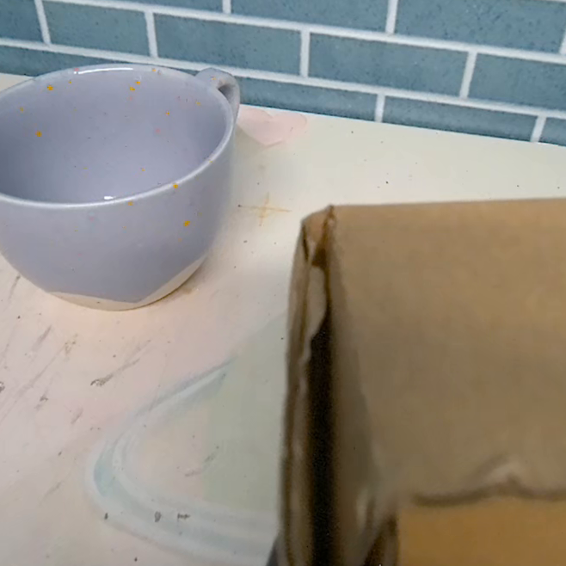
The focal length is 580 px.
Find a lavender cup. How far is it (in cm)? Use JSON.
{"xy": [90, 158], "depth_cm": 32.4}
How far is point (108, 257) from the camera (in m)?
0.24
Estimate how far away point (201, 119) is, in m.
0.30
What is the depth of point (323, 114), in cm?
45.2
